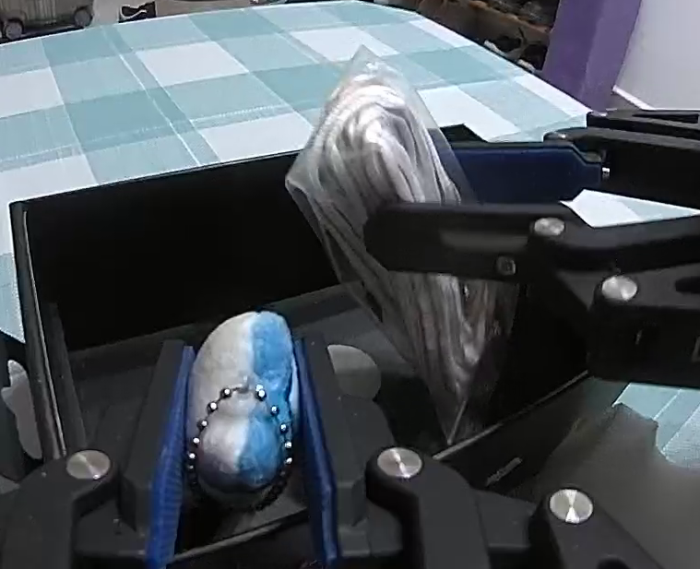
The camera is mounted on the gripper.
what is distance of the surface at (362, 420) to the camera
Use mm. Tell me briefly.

94 mm, roughly.

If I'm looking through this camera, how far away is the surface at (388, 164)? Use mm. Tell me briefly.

I'd say 144 mm.

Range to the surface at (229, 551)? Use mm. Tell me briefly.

95 mm, roughly.

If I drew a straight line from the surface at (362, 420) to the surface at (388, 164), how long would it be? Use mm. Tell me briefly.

approx 73 mm

